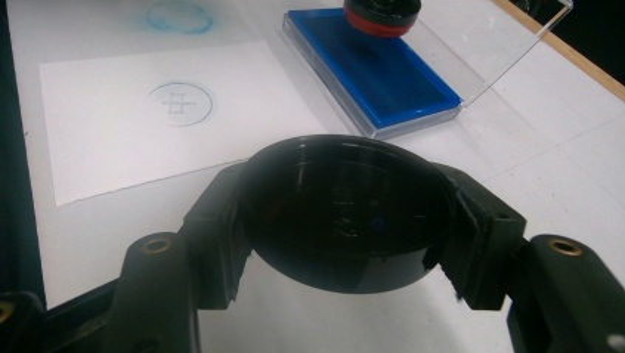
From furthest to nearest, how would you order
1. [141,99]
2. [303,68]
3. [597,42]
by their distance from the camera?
1. [597,42]
2. [303,68]
3. [141,99]

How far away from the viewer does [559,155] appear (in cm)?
25.6

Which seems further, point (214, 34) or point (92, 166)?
point (214, 34)

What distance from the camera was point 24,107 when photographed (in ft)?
0.57

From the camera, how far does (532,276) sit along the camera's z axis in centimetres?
6.2

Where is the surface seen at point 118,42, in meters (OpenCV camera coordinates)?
(-0.133, -0.093, 0.220)

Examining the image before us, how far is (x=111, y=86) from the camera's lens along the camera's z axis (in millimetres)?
195

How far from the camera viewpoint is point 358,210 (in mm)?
114

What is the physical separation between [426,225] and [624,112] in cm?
36.8

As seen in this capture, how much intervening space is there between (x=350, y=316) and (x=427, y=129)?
0.15 meters

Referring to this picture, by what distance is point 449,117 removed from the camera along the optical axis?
0.800 feet

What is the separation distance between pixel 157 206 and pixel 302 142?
0.09m

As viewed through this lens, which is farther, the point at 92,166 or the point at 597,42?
the point at 597,42

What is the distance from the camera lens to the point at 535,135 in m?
0.27

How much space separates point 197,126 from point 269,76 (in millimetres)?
70

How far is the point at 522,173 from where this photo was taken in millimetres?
233

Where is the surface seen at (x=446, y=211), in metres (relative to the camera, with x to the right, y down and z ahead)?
(0.037, 0.010, 0.088)

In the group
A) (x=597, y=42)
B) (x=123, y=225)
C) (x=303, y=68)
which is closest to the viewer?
(x=123, y=225)

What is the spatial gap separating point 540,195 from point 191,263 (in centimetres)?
24.3

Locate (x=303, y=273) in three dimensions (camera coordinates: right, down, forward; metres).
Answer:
(-0.002, 0.023, 0.076)

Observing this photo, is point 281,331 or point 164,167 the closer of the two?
point 281,331

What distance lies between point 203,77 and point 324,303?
0.16 metres

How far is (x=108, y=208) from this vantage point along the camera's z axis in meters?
0.15
